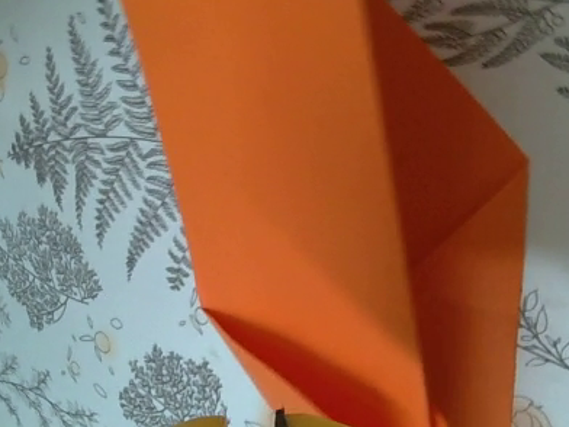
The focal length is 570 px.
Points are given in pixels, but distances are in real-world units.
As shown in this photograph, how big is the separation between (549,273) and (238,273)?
77 mm

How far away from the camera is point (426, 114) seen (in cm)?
12.7

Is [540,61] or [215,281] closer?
[540,61]

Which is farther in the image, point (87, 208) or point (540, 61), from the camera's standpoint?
point (87, 208)

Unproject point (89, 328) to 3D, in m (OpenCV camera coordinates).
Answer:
(-0.079, 0.047, 0.223)

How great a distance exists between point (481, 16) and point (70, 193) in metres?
0.16

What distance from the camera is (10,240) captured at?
0.803ft

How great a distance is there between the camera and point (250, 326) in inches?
6.32

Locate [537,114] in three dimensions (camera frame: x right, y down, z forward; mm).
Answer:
(53, -21, 123)

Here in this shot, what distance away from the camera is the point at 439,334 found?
12.4 cm

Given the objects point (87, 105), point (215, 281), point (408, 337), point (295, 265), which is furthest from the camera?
point (87, 105)

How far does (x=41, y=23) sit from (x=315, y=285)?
152mm

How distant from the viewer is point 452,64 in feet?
0.43

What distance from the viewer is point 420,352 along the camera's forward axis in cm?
11.4

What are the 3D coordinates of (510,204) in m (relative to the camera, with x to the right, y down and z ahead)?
(0.049, -0.002, 0.126)

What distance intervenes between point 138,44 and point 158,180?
4.7 cm

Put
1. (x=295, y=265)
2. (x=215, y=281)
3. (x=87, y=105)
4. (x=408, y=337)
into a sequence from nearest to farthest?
(x=408, y=337) < (x=295, y=265) < (x=215, y=281) < (x=87, y=105)

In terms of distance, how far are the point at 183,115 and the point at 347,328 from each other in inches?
2.85

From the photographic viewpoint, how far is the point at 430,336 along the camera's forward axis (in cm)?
12.3

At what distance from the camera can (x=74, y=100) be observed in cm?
20.5

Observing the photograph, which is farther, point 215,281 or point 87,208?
point 87,208

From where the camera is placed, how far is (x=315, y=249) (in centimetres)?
12.8

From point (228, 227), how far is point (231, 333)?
0.04 metres
